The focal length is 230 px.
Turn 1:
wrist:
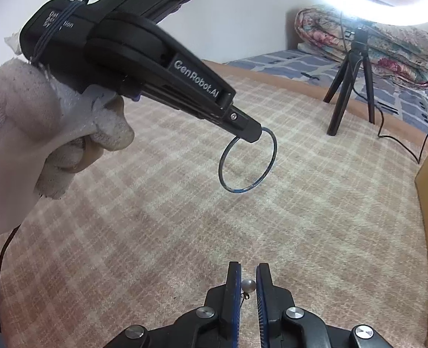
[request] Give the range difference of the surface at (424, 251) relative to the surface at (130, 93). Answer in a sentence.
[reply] The difference in camera distance, the surface at (424, 251) minus the surface at (130, 93), is 3.8 cm.
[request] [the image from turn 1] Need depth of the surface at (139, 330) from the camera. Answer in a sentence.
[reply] The distance from the camera to the surface at (139, 330) comes out to 6.0 cm.
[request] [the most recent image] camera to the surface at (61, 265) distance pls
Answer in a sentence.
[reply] The surface at (61, 265) lies at roughly 19.0 cm from the camera.
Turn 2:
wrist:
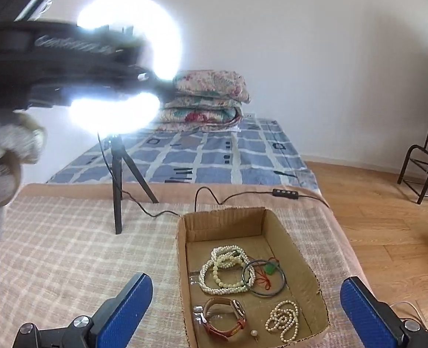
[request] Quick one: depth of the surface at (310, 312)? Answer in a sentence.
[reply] The depth of the surface at (310, 312) is 24.5 cm.
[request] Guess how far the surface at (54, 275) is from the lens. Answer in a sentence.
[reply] The depth of the surface at (54, 275) is 32.4 cm.
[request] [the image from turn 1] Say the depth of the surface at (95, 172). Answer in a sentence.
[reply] The range from the camera to the surface at (95, 172) is 29.6 cm.
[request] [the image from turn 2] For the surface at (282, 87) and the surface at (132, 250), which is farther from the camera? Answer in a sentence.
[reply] Of the surface at (282, 87) and the surface at (132, 250), the more distant from the viewpoint is the surface at (282, 87).
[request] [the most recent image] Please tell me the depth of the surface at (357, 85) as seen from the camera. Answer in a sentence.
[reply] Relative to the camera, the surface at (357, 85) sits at a depth of 138.0 cm.
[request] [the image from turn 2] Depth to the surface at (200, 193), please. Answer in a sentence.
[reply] The camera sees the surface at (200, 193) at a depth of 58.0 cm.
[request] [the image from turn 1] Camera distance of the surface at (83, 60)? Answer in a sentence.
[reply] The surface at (83, 60) has a depth from the camera of 8.4 cm.
